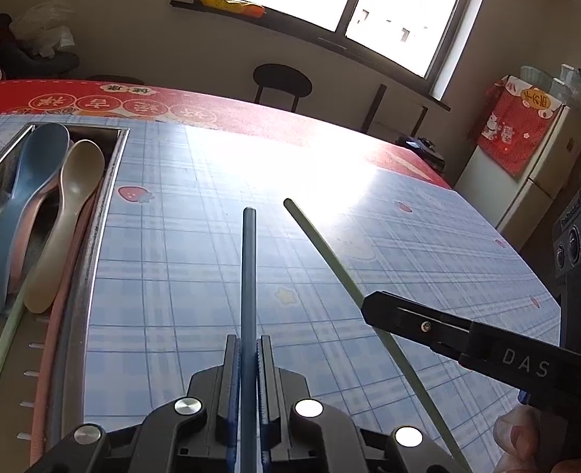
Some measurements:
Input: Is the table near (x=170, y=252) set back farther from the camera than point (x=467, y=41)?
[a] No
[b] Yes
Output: a
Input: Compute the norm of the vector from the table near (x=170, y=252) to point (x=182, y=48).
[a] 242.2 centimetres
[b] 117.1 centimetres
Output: b
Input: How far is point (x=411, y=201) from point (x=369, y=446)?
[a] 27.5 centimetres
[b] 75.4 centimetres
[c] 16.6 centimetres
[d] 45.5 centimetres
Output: d
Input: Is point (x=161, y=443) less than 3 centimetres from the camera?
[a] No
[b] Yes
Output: a
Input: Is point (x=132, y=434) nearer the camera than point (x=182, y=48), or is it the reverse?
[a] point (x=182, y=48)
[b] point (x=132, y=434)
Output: b
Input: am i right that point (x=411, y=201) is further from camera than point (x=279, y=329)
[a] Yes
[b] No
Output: a
